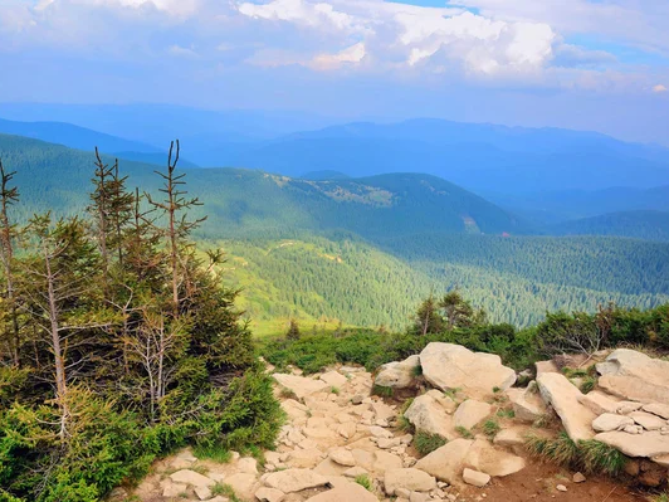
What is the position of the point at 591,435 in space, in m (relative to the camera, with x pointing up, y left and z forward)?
(-4.96, -6.87, 11.29)

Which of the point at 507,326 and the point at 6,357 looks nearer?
the point at 6,357

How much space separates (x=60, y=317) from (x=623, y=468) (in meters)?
17.4

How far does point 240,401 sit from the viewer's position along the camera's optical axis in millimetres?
14545

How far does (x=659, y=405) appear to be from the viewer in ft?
40.0

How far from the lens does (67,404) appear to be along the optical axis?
34.7 feet

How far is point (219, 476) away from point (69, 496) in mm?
3975

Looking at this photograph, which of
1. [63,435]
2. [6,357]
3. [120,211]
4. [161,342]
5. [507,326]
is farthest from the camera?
[507,326]

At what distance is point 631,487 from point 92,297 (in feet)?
57.7

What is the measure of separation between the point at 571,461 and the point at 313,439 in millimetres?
8900

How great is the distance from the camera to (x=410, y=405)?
55.8 feet

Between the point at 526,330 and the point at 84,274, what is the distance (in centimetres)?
2569

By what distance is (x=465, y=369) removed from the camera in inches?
739

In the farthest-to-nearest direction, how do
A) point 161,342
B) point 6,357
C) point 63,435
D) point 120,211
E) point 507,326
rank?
point 507,326
point 120,211
point 6,357
point 161,342
point 63,435

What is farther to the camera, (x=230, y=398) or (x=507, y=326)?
(x=507, y=326)

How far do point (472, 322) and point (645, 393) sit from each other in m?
29.0

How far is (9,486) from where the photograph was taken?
32.6 feet

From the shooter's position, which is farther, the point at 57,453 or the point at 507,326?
the point at 507,326

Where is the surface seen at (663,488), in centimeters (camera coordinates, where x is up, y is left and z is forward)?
(-535, -738, 955)

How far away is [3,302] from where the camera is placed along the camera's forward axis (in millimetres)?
13676

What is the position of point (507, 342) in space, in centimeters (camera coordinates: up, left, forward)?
(-547, -1024, 2488)

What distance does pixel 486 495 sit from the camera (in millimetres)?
10830

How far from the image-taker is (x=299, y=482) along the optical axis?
11483 millimetres
